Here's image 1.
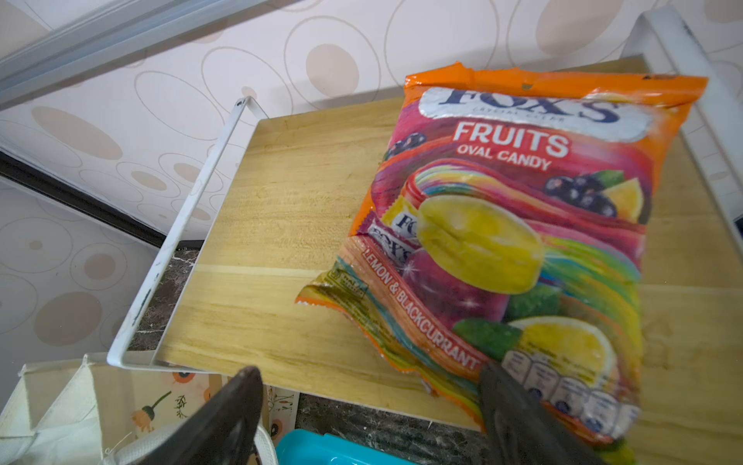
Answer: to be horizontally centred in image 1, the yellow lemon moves left.
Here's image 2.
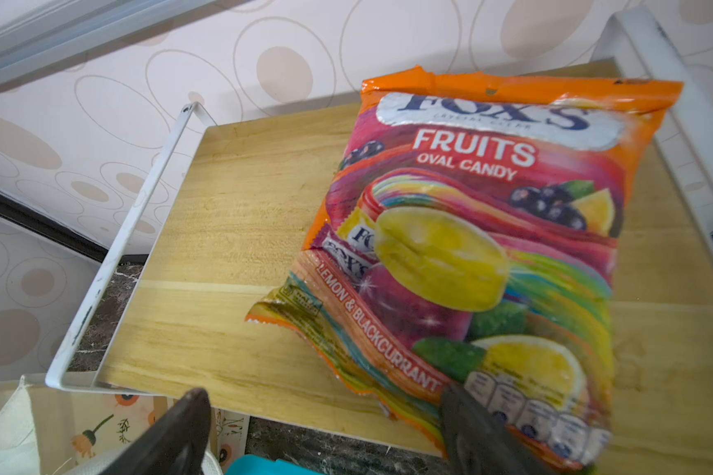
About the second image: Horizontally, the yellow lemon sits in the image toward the right.
